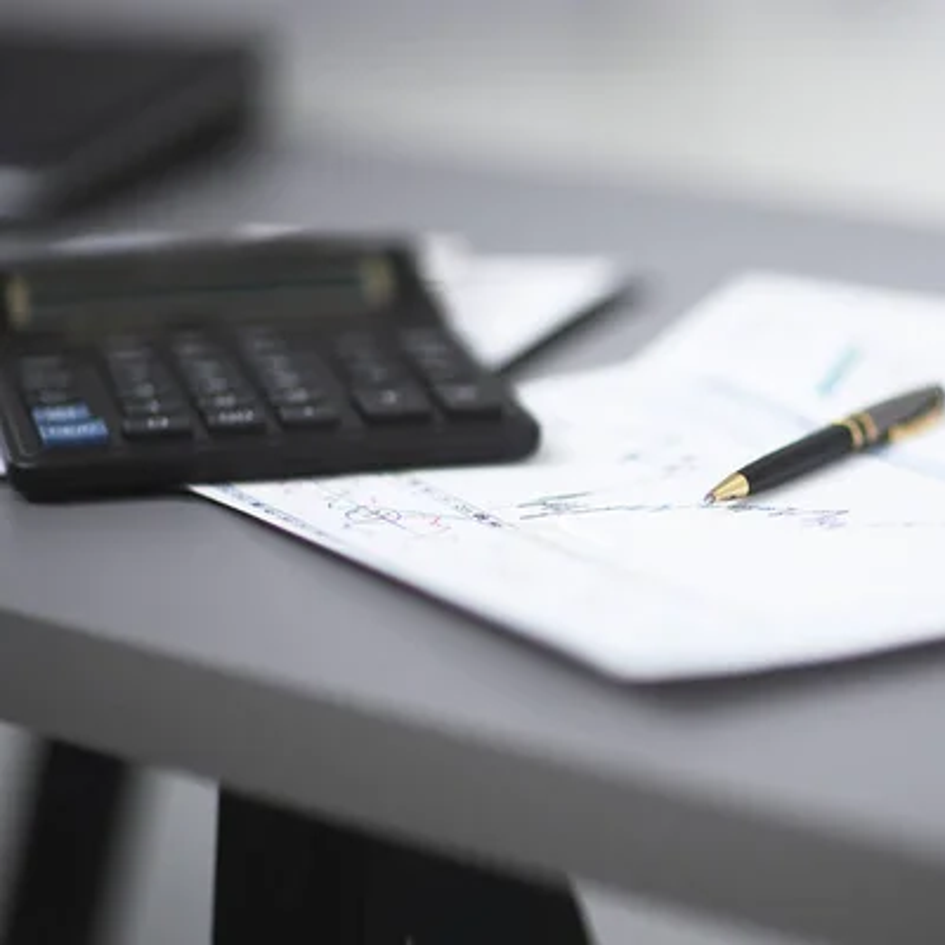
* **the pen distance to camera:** 1014 mm
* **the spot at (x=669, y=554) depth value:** 927 mm
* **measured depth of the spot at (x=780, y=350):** 1153 mm
